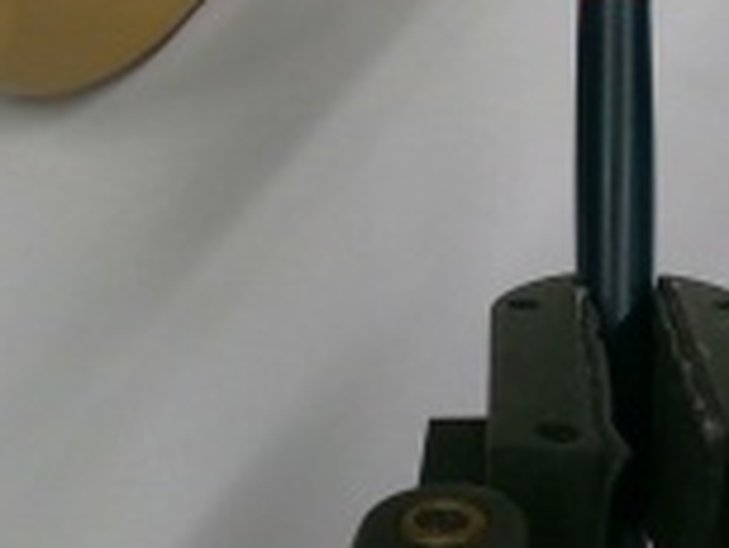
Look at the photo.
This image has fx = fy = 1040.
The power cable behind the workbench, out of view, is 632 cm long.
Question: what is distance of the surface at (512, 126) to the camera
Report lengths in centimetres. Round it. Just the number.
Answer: 18

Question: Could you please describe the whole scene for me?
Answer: A dark gripper at the lower right is holding a slim, shiny, dark blue rod upright between its two jaws. The background is a plain, pale grey surface with soft shadows across it. Part of a tan object with a rounded edge shows in the top left corner.

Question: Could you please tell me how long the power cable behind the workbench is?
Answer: 632 cm

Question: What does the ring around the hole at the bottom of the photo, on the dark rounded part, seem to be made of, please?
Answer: It seems to be made of a brass-coloured metal.

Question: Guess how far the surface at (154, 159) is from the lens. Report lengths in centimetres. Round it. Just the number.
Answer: 18

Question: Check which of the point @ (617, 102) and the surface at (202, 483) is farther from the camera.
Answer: surface at (202, 483)

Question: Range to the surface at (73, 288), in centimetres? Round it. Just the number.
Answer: 17

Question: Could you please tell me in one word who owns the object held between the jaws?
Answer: Unknown

